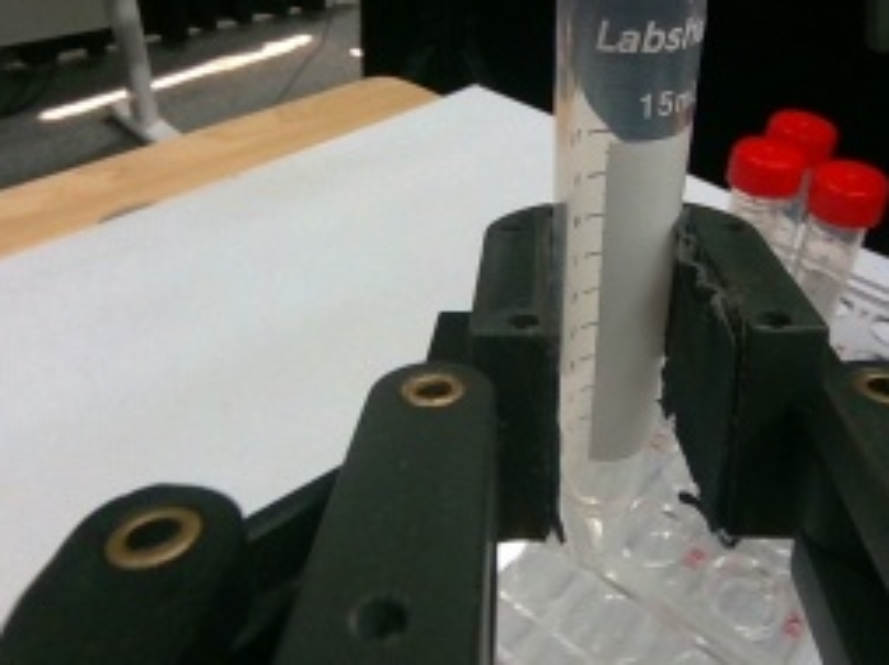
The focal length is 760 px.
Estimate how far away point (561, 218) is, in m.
0.086
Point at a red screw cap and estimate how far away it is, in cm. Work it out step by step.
Position in the image: (768, 166)
Opposite edges: (733, 158), (800, 180)
Apparent size = √((800 - 733)² + (180 - 158)²) = 71 px
True size ≈ 2.0 cm
Distance = focal length × true size / apparent size = 760 × 2.0 / 71 = 21.4 cm
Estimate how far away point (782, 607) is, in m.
0.163
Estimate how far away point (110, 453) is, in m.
0.262
